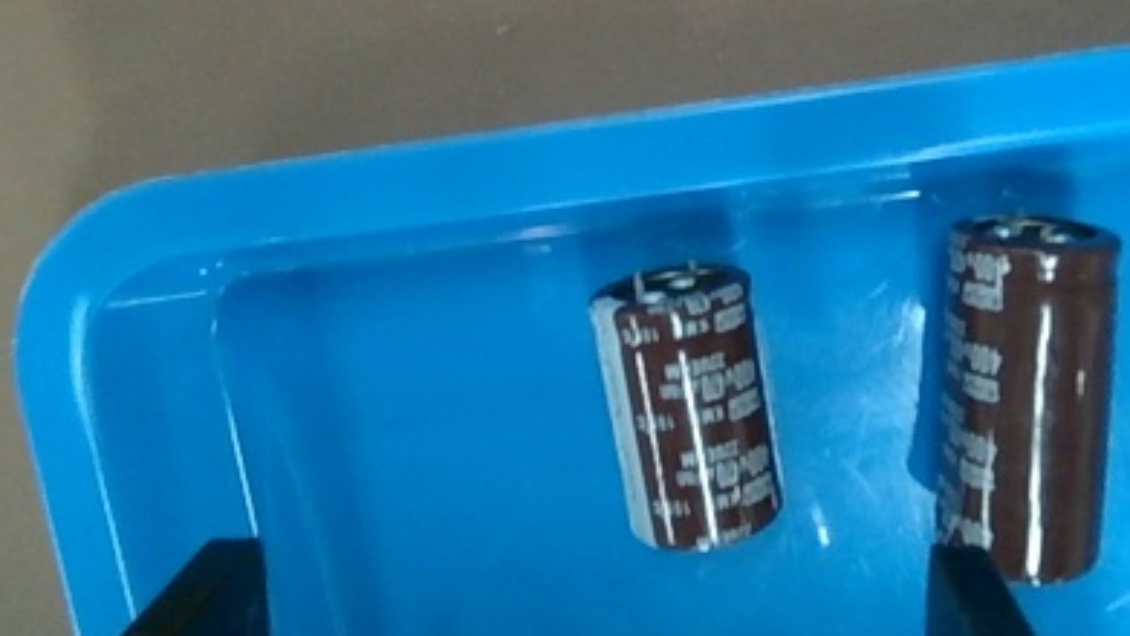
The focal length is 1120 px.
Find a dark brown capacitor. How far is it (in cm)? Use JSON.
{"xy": [674, 328], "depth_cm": 19.4}
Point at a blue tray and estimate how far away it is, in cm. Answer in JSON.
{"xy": [328, 357], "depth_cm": 23.2}
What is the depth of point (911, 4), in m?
0.213
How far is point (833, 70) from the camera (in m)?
0.216
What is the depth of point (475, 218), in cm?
19.4
